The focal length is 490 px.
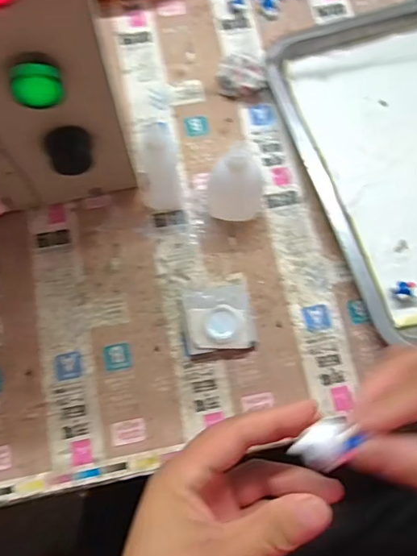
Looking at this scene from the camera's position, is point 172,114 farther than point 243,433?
Yes

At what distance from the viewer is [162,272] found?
385 millimetres

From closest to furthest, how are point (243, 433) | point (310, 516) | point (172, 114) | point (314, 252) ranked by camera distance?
1. point (310, 516)
2. point (243, 433)
3. point (314, 252)
4. point (172, 114)

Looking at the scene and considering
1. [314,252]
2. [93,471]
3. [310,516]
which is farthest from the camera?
[314,252]

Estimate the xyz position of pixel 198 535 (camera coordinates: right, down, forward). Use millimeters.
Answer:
(-4, 117, 218)

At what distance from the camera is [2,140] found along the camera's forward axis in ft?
1.040

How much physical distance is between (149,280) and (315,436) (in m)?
0.192

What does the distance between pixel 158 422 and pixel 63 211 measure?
0.188 metres

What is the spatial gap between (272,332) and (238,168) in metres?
0.126

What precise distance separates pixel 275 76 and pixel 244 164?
0.437 feet

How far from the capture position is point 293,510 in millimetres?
217

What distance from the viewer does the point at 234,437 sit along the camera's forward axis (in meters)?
0.244

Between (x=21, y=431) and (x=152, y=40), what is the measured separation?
36.2 cm

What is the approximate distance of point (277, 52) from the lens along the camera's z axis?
438mm

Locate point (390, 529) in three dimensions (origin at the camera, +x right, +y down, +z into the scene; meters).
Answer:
(0.162, 0.224, 0.422)

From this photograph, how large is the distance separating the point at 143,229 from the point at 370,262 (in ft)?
0.608

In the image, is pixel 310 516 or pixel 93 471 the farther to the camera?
pixel 93 471

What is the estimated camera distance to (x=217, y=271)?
388 millimetres

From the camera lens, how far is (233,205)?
366mm

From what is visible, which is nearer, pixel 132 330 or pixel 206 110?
pixel 132 330

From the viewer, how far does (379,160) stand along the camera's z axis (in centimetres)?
42.6

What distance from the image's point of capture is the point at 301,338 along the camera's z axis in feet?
1.206

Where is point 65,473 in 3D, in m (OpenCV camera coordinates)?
(-0.099, 0.137, 0.338)
